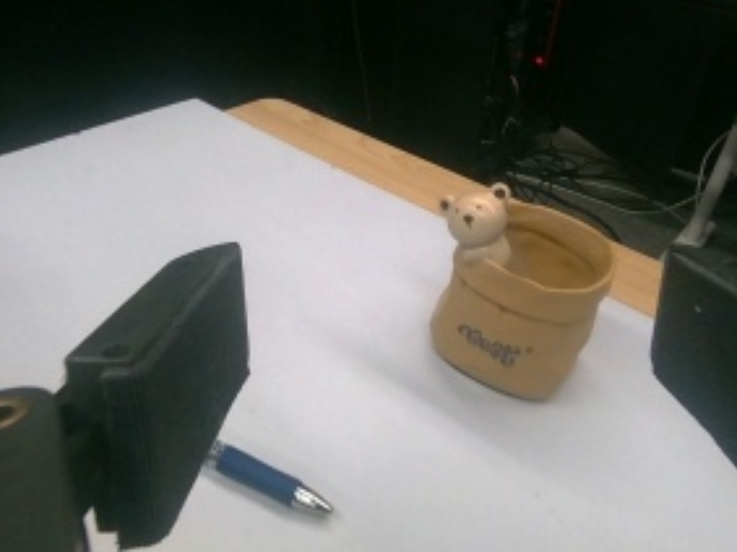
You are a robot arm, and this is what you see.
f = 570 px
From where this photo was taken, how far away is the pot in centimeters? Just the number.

26

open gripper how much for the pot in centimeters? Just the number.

7

